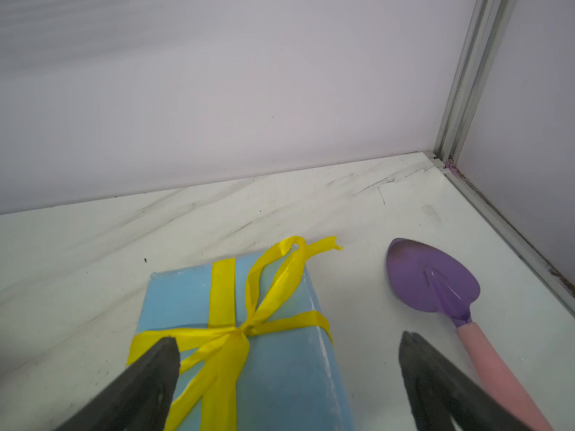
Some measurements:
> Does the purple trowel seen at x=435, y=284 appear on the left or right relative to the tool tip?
right
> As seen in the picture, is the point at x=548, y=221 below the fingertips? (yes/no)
no
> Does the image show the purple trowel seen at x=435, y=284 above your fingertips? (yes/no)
yes
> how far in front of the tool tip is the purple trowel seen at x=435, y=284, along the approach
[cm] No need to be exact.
approx. 11 cm
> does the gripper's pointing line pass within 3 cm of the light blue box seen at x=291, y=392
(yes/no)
no
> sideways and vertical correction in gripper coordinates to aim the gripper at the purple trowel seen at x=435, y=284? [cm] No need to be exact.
14 cm right and 7 cm down
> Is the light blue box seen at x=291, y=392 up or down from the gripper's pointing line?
down
